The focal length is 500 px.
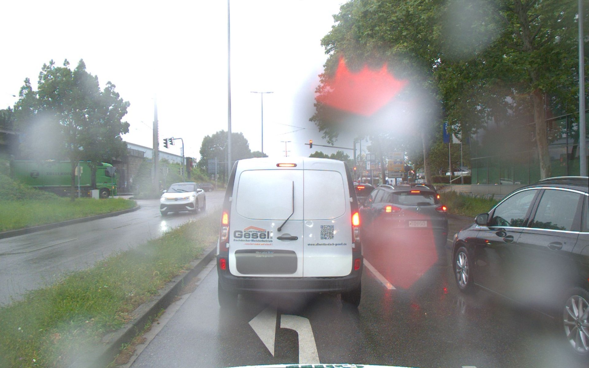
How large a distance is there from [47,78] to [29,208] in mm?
10532

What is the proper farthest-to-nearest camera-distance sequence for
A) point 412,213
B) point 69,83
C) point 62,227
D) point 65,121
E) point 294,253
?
point 65,121
point 69,83
point 62,227
point 412,213
point 294,253

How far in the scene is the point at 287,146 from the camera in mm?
5649

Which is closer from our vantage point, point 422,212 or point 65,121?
point 422,212

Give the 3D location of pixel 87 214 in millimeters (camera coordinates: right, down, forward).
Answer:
(-10469, 1558, 24434)

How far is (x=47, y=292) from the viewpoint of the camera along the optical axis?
6379 mm

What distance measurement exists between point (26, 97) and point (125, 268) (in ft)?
92.8

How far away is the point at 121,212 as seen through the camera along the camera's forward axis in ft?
93.8

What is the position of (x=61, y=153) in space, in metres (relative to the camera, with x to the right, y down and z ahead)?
(-14.76, -1.61, 30.68)

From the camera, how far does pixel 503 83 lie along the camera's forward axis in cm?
1785

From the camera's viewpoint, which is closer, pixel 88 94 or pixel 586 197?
pixel 586 197

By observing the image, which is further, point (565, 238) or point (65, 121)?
point (65, 121)

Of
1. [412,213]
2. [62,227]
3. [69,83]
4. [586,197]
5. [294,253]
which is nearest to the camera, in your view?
[586,197]

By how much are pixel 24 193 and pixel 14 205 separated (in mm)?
5256

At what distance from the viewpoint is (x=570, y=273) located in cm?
445

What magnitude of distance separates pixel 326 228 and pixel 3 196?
2877 cm

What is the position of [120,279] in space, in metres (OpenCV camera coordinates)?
(-2.32, 1.21, 6.40)

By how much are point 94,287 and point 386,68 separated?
550 inches

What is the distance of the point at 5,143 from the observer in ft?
162

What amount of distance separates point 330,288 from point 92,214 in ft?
72.9

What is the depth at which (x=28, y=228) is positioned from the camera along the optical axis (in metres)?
18.3

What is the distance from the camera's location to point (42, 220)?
793 inches

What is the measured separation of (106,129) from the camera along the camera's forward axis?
100ft
